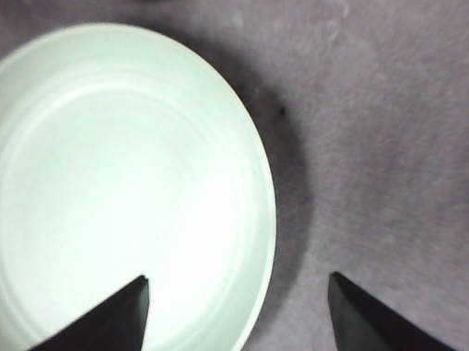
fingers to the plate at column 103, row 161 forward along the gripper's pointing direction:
11.6 cm
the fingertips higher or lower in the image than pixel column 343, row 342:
higher
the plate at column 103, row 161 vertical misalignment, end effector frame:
up by 0.2 cm
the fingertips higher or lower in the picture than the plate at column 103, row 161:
lower
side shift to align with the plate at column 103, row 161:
left by 7.5 cm
